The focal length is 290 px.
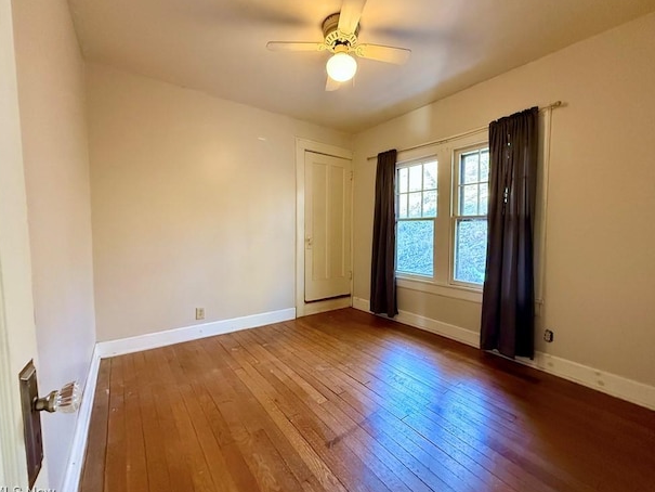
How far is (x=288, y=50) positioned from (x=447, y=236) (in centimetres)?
228

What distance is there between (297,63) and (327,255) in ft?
7.88

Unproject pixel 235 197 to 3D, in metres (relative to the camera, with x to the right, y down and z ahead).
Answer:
(-1.03, -0.54, 3.35)

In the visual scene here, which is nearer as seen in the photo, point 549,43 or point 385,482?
point 385,482

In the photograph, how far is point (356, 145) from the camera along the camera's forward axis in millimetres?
4281

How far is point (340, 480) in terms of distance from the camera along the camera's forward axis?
1366 millimetres

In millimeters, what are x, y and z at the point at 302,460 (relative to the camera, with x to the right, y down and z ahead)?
(-124, 1082, 1489)

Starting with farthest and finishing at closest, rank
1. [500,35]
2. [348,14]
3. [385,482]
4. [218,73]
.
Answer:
[218,73], [500,35], [348,14], [385,482]

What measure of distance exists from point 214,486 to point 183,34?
2.80 m

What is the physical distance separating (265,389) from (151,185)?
2138 mm

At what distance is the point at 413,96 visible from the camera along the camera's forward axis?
3.09 meters

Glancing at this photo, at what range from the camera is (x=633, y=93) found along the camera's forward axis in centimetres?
194

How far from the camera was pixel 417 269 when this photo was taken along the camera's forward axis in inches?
138

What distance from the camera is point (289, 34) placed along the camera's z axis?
2.13 meters

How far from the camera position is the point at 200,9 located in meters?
1.91

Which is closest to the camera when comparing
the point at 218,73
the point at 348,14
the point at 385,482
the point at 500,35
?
the point at 385,482

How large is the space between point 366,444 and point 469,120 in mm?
2923

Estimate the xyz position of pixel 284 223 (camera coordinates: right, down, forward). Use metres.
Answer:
(-0.54, -0.28, 3.74)

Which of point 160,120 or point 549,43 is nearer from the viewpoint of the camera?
point 549,43

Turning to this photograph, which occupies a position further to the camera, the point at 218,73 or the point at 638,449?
the point at 218,73

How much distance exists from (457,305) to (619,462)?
5.53 ft

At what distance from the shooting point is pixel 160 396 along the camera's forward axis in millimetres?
2075

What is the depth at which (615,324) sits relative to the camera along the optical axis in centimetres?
205
